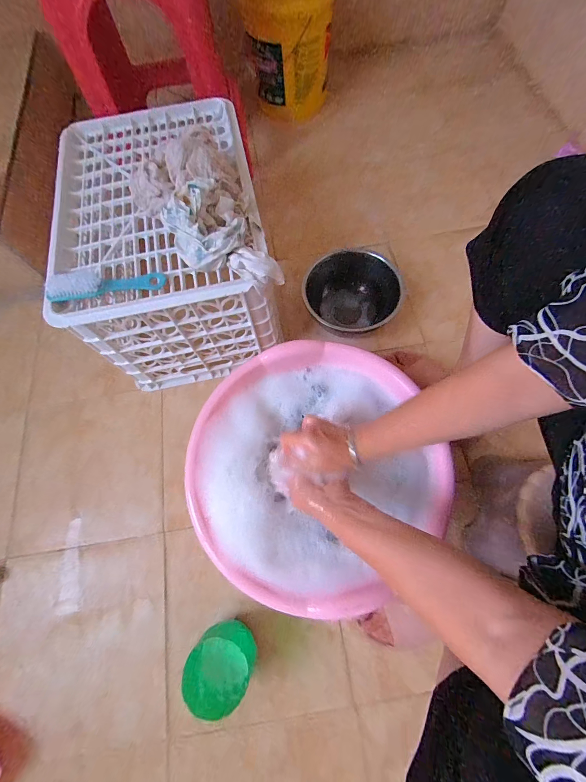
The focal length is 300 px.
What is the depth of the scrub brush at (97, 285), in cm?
43.3
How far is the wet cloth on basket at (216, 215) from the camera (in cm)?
44.0
